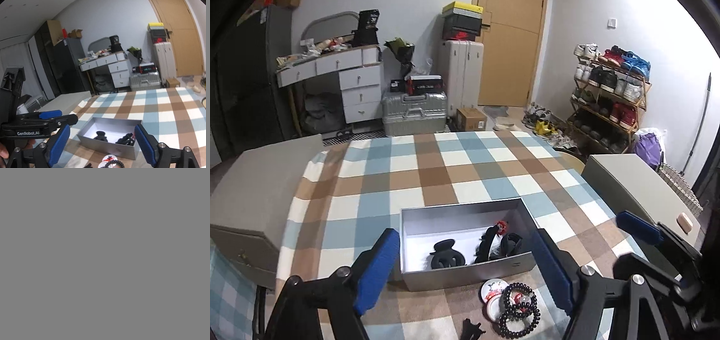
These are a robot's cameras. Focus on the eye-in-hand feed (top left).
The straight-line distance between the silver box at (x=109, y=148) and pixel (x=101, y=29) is 2282 millimeters.
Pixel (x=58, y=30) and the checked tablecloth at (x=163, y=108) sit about 2906 millimeters from each other.
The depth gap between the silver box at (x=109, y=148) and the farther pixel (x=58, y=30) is 2028 millimeters.
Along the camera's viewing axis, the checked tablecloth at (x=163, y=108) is 344 millimeters out.
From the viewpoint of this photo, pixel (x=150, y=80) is 1304 millimeters away.
